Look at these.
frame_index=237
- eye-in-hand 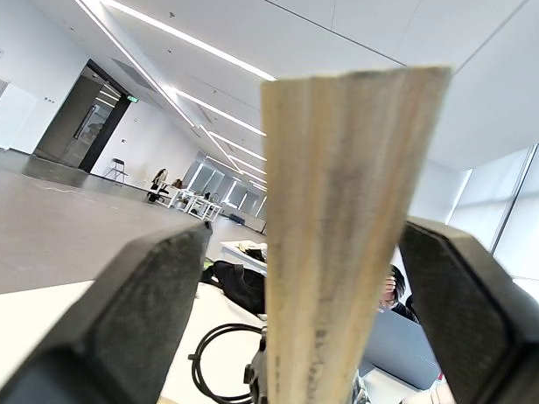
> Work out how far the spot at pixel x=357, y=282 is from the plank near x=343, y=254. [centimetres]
1.0
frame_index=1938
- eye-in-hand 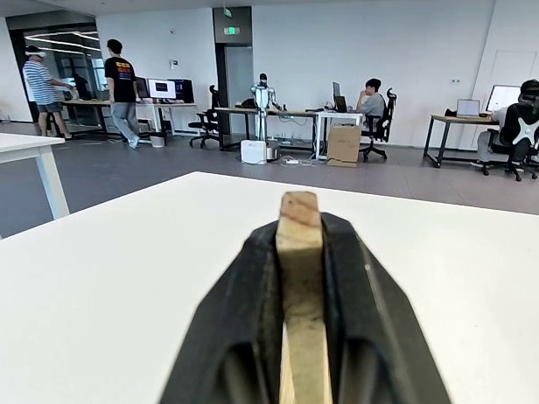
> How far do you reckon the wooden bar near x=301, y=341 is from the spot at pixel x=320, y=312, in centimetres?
1.4
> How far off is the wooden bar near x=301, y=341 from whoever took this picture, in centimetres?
8.2
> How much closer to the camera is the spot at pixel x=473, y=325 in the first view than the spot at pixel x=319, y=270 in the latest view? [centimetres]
2.1
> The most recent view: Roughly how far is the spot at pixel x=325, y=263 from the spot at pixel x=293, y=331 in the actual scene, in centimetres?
2.9
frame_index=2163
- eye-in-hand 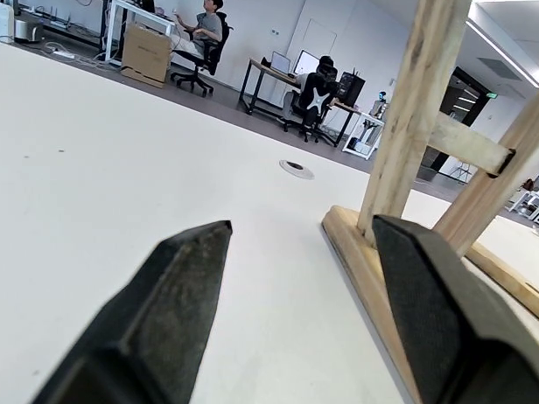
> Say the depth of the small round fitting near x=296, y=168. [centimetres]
45.9
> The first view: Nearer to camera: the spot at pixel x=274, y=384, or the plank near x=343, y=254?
plank near x=343, y=254
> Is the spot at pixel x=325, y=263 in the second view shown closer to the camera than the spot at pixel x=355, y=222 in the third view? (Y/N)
Y
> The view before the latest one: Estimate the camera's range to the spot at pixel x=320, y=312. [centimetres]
7.6
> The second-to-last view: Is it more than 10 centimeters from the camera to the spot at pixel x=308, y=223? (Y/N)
N
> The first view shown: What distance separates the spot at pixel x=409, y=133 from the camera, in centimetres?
6.0
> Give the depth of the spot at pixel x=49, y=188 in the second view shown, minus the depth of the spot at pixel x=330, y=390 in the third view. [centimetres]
76.0
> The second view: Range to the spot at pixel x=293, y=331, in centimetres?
8.0
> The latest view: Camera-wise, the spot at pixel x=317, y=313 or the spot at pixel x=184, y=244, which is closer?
spot at pixel x=184, y=244
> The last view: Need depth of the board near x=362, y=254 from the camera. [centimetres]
22.0
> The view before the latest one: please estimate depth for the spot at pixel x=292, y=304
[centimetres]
7.6
